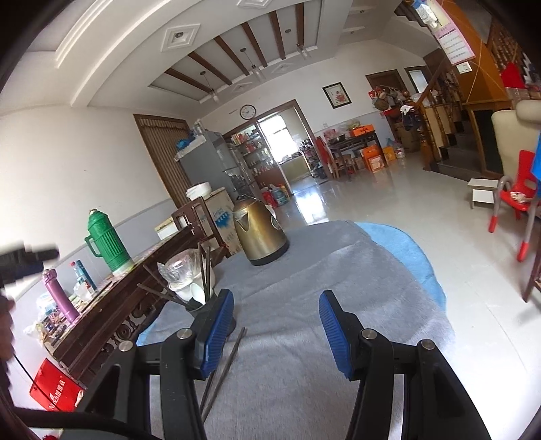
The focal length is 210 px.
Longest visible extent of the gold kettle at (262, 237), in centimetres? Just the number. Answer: 22.1
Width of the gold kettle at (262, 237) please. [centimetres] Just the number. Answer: 14.0
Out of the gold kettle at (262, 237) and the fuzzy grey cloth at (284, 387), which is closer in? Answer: fuzzy grey cloth
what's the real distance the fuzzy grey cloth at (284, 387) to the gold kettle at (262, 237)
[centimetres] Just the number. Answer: 47.1
